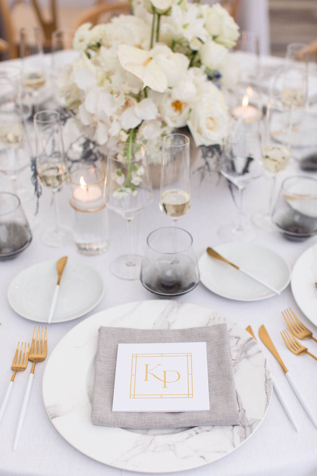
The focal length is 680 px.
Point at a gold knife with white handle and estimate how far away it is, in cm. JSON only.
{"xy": [279, 393], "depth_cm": 94.2}
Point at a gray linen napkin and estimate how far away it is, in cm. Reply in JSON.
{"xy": [165, 419], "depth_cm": 89.9}
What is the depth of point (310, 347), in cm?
102.5
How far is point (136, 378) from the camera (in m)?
0.948
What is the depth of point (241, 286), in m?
1.136
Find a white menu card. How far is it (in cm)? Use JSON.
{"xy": [161, 377], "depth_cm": 94.8}
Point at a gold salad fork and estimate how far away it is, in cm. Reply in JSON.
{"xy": [34, 358], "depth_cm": 100.3}
